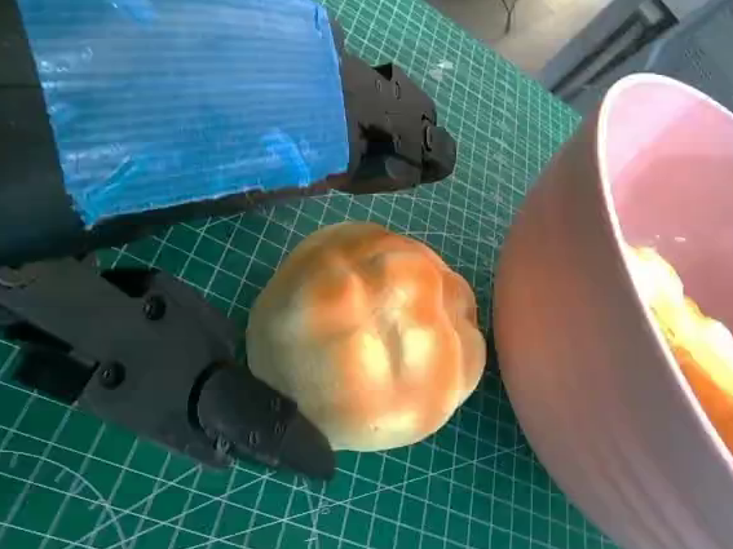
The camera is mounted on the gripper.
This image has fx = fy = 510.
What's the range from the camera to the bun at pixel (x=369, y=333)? 13.5 centimeters.
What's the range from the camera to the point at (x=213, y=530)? 13.7 centimeters.
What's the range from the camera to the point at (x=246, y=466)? 14.8 centimeters.
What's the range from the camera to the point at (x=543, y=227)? 15.3 centimeters.
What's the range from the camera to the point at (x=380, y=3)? 29.0 centimeters.
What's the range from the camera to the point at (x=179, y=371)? 8.4 centimeters.
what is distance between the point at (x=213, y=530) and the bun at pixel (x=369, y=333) 6.9 centimeters.
